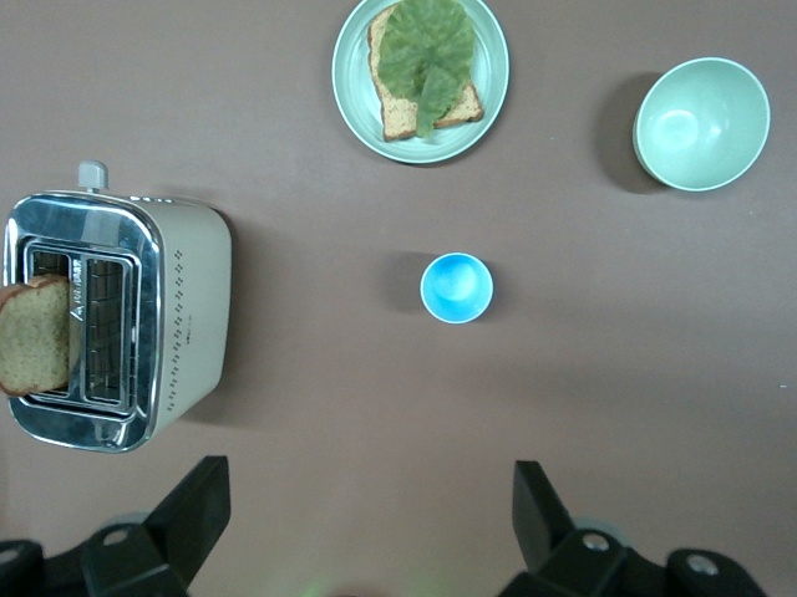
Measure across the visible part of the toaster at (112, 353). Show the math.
Physical size ≈ 24.8 cm
Endpoints: (108, 452), (120, 197)
Size in the image = √((120 − 108)² + (452 − 197)²) = 255 px
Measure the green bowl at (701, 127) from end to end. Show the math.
Physical size ≈ 13.2 cm
Endpoints: (646, 96), (759, 152)
Size in the image = √((759 − 646)² + (152 − 96)²) = 126 px
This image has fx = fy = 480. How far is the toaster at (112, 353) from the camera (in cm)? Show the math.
Depth = focal length × physical size ÷ size in the image = 480 × 24.8 ÷ 255 = 46.7 cm
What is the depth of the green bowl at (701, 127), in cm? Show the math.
Depth = focal length × physical size ÷ size in the image = 480 × 13.2 ÷ 126 = 50.3 cm
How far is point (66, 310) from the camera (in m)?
0.452
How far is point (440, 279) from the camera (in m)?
0.597
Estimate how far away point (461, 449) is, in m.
0.639
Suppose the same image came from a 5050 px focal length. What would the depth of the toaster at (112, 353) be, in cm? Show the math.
Depth = focal length × physical size ÷ size in the image = 5050 × 24.8 ÷ 255 = 491.1 cm
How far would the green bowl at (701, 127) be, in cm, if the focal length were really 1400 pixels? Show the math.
Depth = focal length × physical size ÷ size in the image = 1400 × 13.2 ÷ 126 = 146.7 cm
